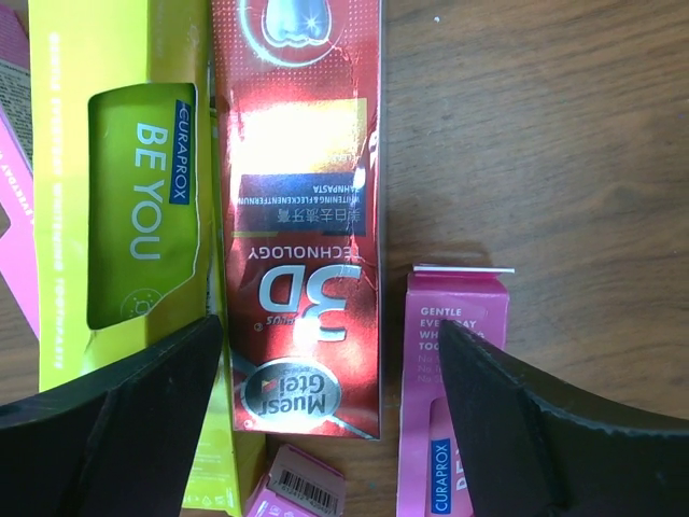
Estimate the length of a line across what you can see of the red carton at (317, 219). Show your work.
Real span ≈ 5.2 cm
Edges: (226, 219), (378, 219)
Span in pixels = 378 − 226 = 152 px
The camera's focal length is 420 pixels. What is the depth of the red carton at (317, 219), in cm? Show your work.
Depth = focal length × real span / span in pixels = 420 × 5.2 / 152 = 14.4 cm
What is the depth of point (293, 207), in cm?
14.1
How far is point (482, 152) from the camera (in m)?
0.170
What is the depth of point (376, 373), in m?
0.147
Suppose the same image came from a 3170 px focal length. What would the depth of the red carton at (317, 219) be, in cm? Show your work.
Depth = focal length × real span / span in pixels = 3170 × 5.2 / 152 = 108.4 cm
